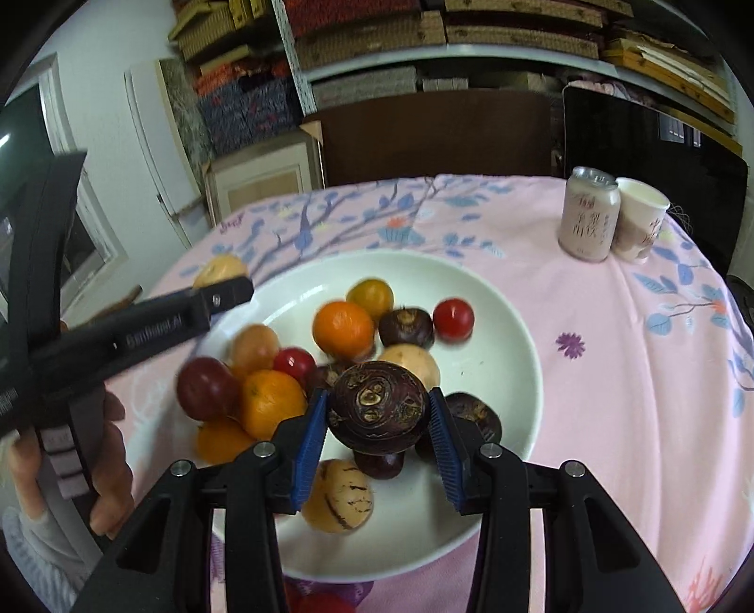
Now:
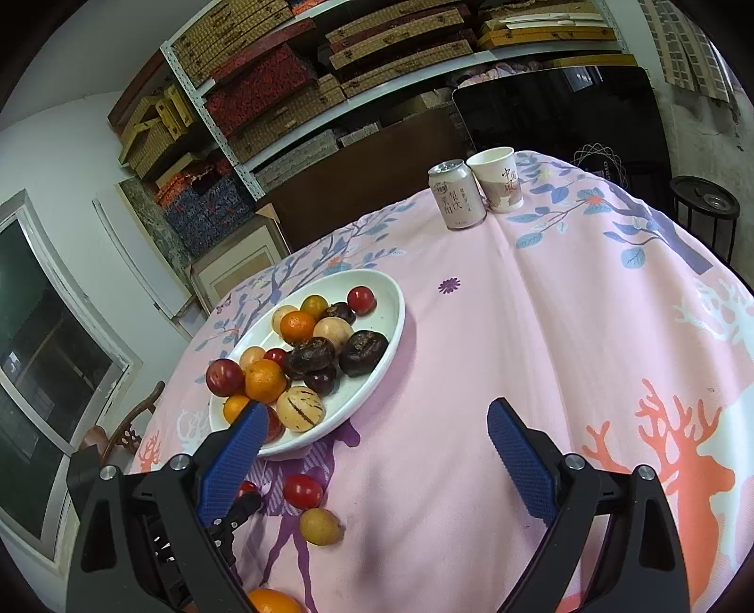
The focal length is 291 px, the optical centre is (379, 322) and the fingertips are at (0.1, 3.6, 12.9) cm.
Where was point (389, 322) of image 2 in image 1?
[494, 375]
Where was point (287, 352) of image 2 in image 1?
[318, 366]
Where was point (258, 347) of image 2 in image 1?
[267, 329]
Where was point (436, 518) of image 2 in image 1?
out of view
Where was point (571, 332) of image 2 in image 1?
[683, 481]
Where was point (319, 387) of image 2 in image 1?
[376, 470]
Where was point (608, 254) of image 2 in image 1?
[727, 390]
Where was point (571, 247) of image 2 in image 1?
[698, 360]
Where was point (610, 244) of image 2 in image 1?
[728, 377]
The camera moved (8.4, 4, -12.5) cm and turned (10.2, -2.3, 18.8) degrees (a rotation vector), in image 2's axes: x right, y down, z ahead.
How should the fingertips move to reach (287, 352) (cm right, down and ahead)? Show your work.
In image 1: (318, 366)
Lens distortion: small
Corrected for the turn = (318, 366) rotated by (-10.2, 2.3, -18.8) degrees = (354, 436)
Parallax in y = 436 - 352 = 84 px
Pixels from centre = 436 - 322 = 114 px
Depth = (focal length · move down - pixels from centre · move ahead) / parallax = (291 · 4 - 114 · (-12.5)) / 84 = (1164 - (-1425)) / 84 = 2589 / 84 = 30.8 cm
Right of the camera ≈ -10.1 cm
Down from the camera ≈ 3.3 cm
Offset = (right, down, depth) - fingertips = (-10.1, 3.3, 30.8) - (0.1, 3.6, 12.9) = (-10.2, -0.3, 17.9) cm
Would the fingertips close on that exact spot? no
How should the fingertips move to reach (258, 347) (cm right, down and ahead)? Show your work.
In image 1: (267, 329)
Lens distortion: small
Corrected for the turn = (267, 329) rotated by (-10.2, 2.3, -18.8) degrees = (294, 415)
Parallax in y = 415 - 347 = 68 px
Pixels from centre = 415 - 322 = 93 px
Depth = (focal length · move down - pixels from centre · move ahead) / parallax = (291 · 4 - 93 · (-12.5)) / 68 = (1164 - (-1162.5)) / 68 = 2326.5 / 68 = 34.2 cm
Right of the camera ≈ -15.1 cm
Down from the camera ≈ 3.1 cm
Offset = (right, down, depth) - fingertips = (-15.1, 3.1, 34.2) - (0.1, 3.6, 12.9) = (-15.2, -0.5, 21.3) cm
Would the fingertips close on that exact spot? no
